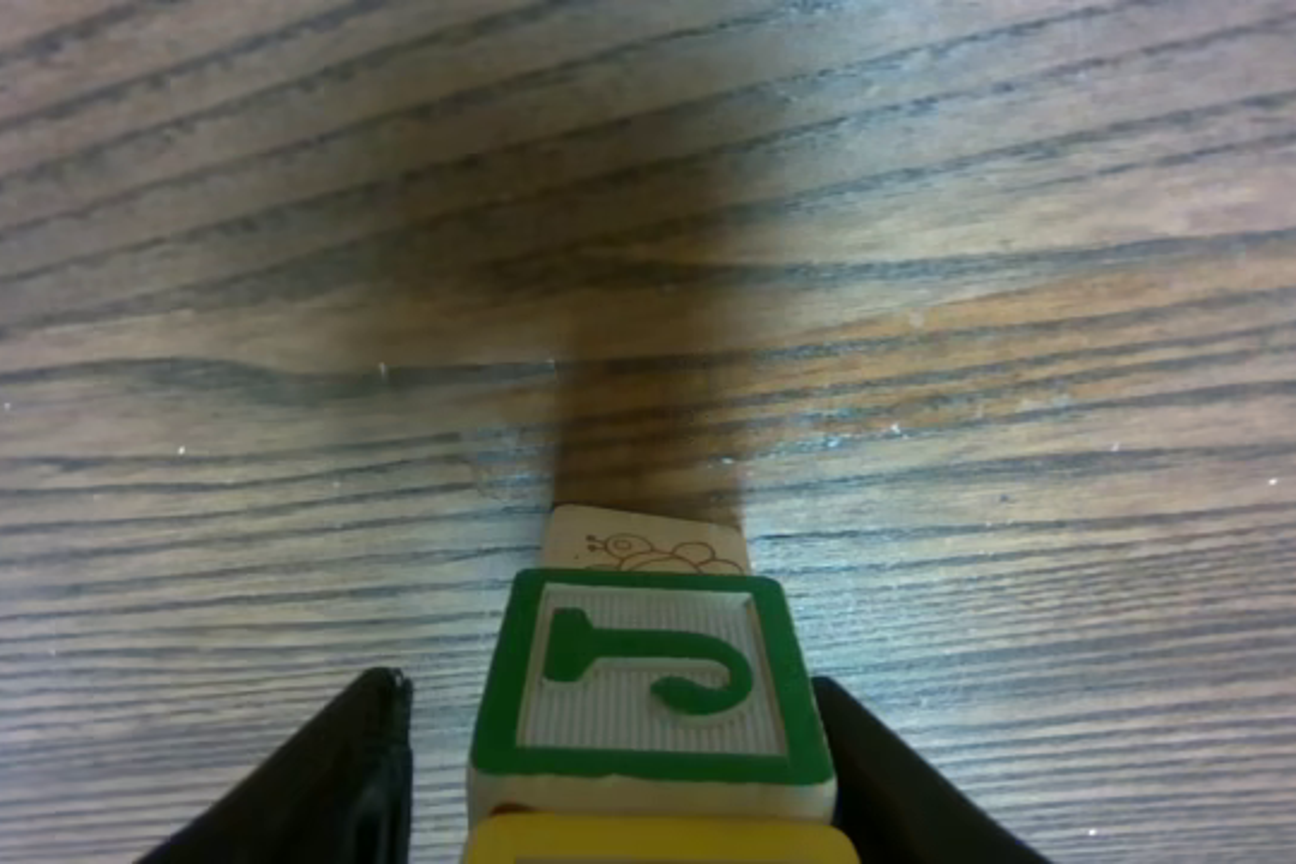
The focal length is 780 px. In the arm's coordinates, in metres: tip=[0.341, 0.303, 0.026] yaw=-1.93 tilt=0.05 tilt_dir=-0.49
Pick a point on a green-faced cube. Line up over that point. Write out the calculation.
Green-faced cube: at (649, 711)
Going straight down, the gripper lands at: (623, 577)
Error right in the picture ≈ 0.003 m
Error up in the picture ≈ 0.015 m (measured parallel to the ground, though from here the point appears below the landing spot)
Picture right, in the arm's axes = (cos(yaw), sin(yaw)) = (cos(-1.93), sin(-1.93)) = (-0.352, -0.936)
Picture up, in the arm's axes = (-sin(yaw), cos(yaw)) = (0.936, -0.352)
Move = error right × picture right + error up × picture up = 0.003 × (-0.352, -0.936) + 0.015 × (0.936, -0.352) = (0.013, -0.008) m
Target = tip + move = (0.341, 0.303) + (0.013, -0.008) = (0.354, 0.295) m
Length of the move = √(0.013² + (-0.008)²) = 0.015 m
Lined up to begin with (within 0.02 m)? 0.015 < 0.02, so yes
